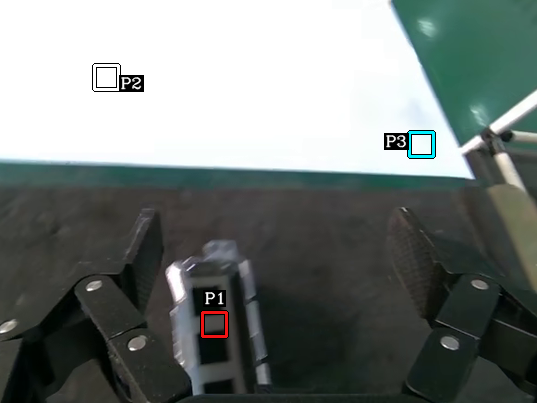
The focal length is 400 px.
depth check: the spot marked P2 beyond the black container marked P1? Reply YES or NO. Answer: YES
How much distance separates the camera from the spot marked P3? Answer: Approximately 0.505 m
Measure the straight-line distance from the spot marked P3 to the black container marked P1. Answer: Approximately 0.419 m
